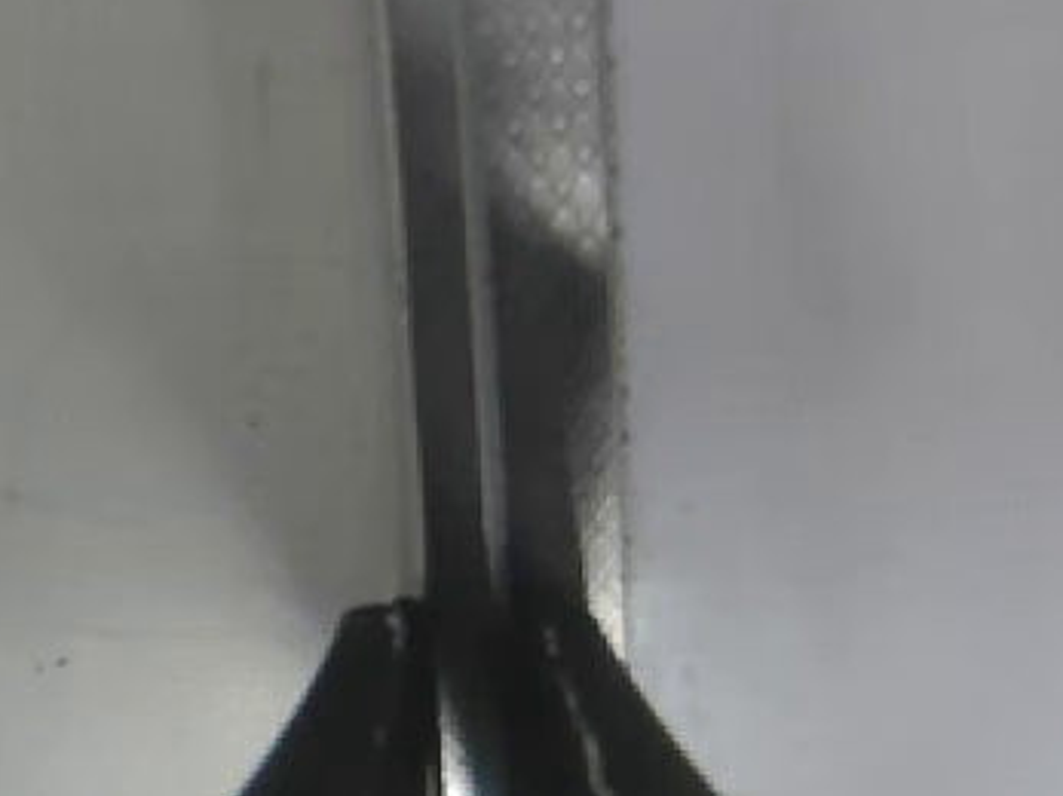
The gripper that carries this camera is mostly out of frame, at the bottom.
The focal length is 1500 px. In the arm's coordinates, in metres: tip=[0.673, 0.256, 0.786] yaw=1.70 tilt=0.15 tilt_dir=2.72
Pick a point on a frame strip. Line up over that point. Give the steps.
Frame strip: pixel (525, 99)
Going straight down, the gripper lands at: (448, 754)
Error right in the image ≈ 0.004 m
Error up in the image ≈ 0.053 m
Image right, in the arm's axes = (cos(yaw), sin(yaw)) = (cos(1.70), sin(1.70)) = (-0.129, 0.992)
Image up, in the arm's axes = (-sin(yaw), cos(yaw)) = (-0.992, -0.129)
Move = error right × image right + error up × image up = 0.004 × (-0.129, 0.992) + 0.053 × (-0.992, -0.129) = (-0.053, -0.003) m
Target = tip + move = (0.673, 0.256) + (-0.053, -0.003) = (0.620, 0.253) m
Distance to move = √((-0.053)² + (-0.003)²) = 0.053 m
Lined up before moving (within 0.02 m)? 0.053 ≥ 0.02, so no
